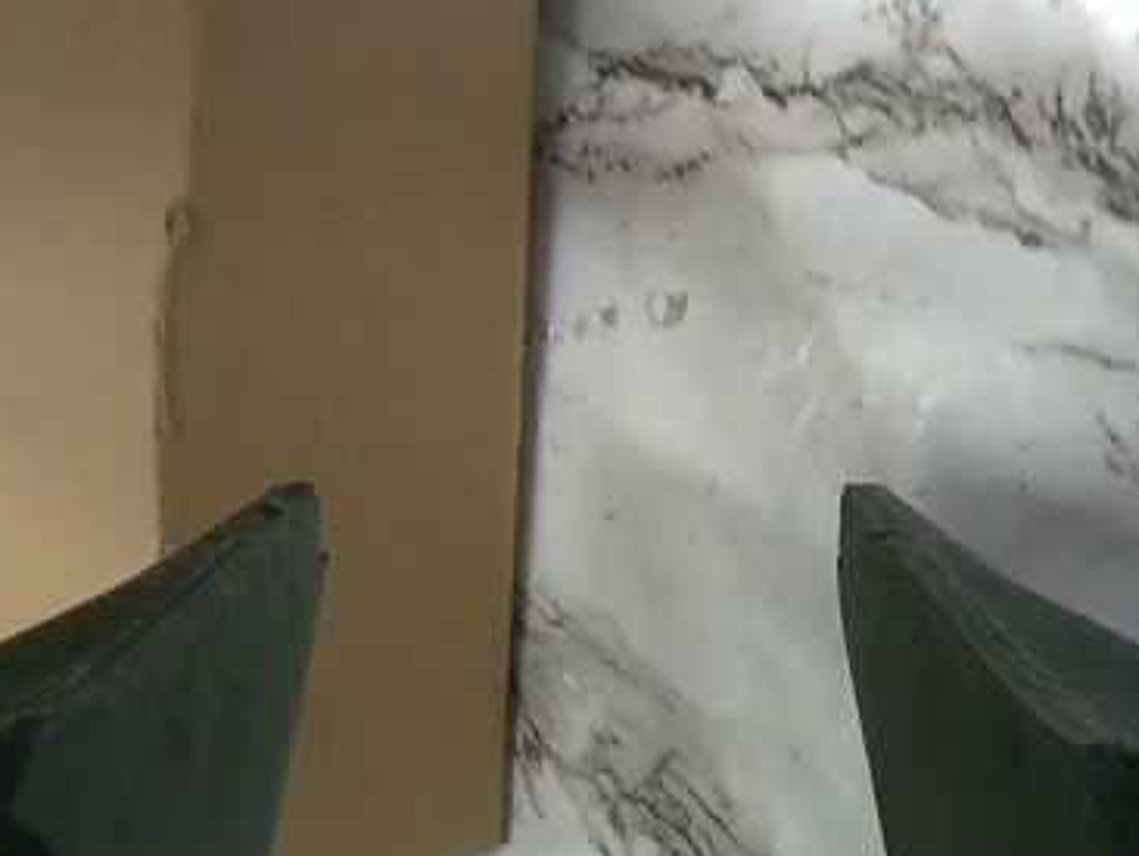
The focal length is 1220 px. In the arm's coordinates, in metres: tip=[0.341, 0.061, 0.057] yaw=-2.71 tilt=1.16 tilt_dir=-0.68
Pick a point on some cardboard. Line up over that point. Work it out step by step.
Cardboard: at (76, 88)
Going straight down, the gripper lands at: (802, 502)
Offset right in the image ~ -0.159 m
Offset up in the image ~ 0.091 m
Image right, in the arm's axes = (cos(yaw), sin(yaw)) = (cos(-2.71), sin(-2.71)) = (-0.908, -0.418)
Image up, in the arm's axes = (-sin(yaw), cos(yaw)) = (0.418, -0.908)
Move = offset right * image right + offset up * image up = -0.159 * (-0.908, -0.418) + 0.091 * (0.418, -0.908) = (0.182, -0.016) m
Target = tip + move = (0.341, 0.061) + (0.182, -0.016) = (0.523, 0.045) m
Distance to move = sqrt(0.182**2 + (-0.016)**2) = 0.183 m
Lined up before the move (within 0.02 m)? 0.183 >= 0.02, so no
